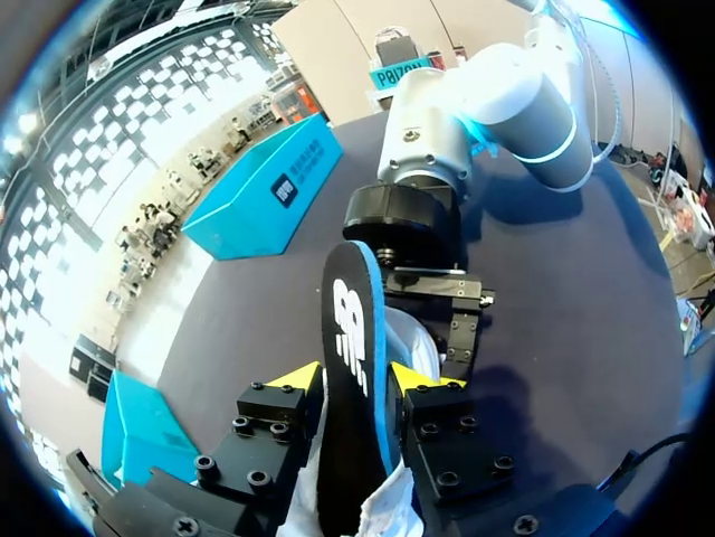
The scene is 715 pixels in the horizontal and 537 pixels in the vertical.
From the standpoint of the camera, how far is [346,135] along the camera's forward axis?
2.266ft

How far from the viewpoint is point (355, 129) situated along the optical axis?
702mm

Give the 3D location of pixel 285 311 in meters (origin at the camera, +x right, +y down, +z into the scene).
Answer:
(-0.106, 0.057, 0.340)

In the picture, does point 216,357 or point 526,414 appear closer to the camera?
point 526,414

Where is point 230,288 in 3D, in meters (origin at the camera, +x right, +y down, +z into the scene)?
(-0.270, 0.031, 0.460)

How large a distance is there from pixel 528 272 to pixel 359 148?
0.533 metres

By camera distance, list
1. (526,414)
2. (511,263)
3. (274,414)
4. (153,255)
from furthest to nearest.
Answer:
(153,255) → (511,263) → (526,414) → (274,414)

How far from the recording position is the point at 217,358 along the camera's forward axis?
352 millimetres

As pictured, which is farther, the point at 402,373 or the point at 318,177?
the point at 318,177

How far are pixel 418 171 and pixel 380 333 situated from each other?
0.153 m

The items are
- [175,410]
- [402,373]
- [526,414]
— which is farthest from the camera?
[175,410]

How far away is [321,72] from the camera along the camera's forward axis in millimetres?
1709

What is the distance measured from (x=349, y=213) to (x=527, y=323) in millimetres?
196

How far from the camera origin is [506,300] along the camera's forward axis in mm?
207

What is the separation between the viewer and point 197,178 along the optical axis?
5876mm

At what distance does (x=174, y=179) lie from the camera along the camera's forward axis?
5.139m

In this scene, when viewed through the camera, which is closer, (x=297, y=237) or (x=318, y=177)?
(x=297, y=237)

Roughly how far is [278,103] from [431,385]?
464.5 cm

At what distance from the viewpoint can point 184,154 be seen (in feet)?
17.087

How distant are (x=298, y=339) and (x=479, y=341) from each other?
0.723 ft

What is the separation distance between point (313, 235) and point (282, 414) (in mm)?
374

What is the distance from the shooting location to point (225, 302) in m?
0.438

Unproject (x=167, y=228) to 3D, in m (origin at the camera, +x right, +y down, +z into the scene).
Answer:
(-5.049, -1.199, 4.749)
